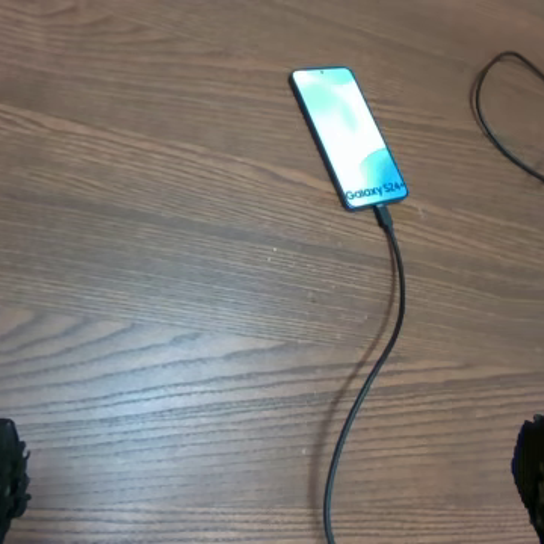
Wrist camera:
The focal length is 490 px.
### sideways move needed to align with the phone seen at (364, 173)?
10.2 cm to the right.

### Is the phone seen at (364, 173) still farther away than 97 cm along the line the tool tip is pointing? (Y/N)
N.

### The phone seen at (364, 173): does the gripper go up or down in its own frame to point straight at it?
Down.

